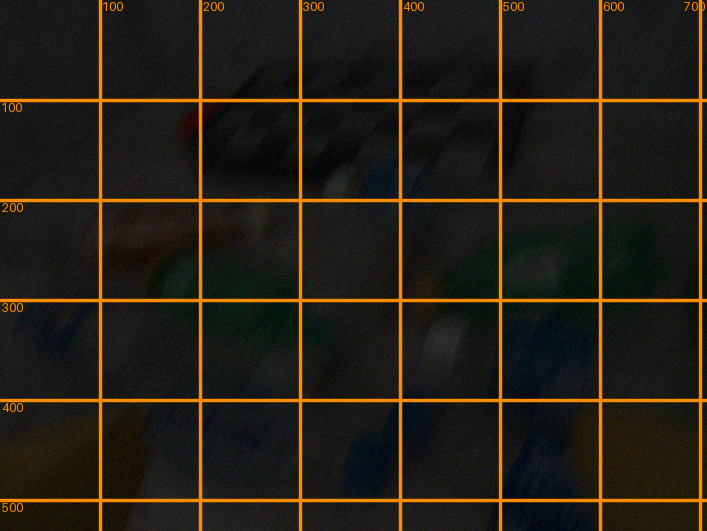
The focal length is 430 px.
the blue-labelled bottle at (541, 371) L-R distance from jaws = right: 96 mm
